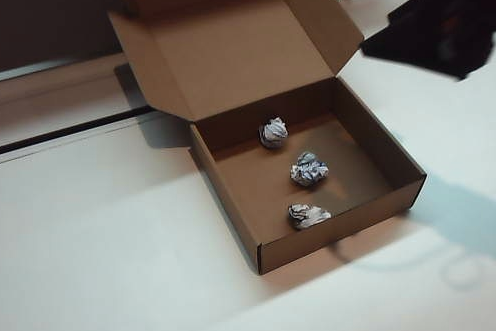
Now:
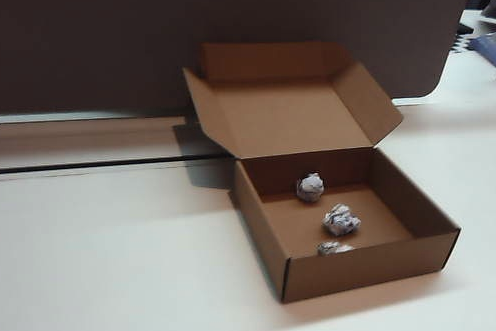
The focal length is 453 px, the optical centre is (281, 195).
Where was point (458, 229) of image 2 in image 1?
[424, 175]
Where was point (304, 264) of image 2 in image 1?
[275, 245]
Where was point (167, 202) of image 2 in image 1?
[128, 174]
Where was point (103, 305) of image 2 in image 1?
[89, 308]
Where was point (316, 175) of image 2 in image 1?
[278, 120]
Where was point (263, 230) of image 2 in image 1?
[231, 205]
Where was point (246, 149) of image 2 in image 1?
[198, 105]
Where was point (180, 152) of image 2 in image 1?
[128, 105]
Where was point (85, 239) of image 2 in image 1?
[53, 235]
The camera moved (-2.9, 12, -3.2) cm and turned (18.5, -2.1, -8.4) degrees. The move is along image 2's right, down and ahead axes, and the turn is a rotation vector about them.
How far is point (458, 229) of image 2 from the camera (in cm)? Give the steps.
In image 1: (424, 175)
Lens distortion: small
Without the rotation = (424, 175) rotated by (-18.5, 2.1, 8.4) degrees = (440, 349)
Disparity in y = 349 - 229 = 120 px
Pixels from centre = 349 - 195 = 154 px
Depth = (focal length · move down - pixels from centre · move ahead) / disparity = (453 · 12 - 154 · (-3.2)) / 120 = (5436 - (-492.8)) / 120 = 5928.8 / 120 = 49.4 cm
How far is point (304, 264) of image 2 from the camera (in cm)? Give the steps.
In image 1: (275, 245)
Lens distortion: small
Without the rotation = (275, 245) rotated by (-18.5, 2.1, 8.4) degrees = (273, 403)
Disparity in y = 403 - 264 = 139 px
Pixels from centre = 403 - 195 = 208 px
Depth = (focal length · move down - pixels from centre · move ahead) / disparity = (453 · 12 - 208 · (-3.2)) / 139 = (5436 - (-665.6)) / 139 = 6101.6 / 139 = 43.9 cm
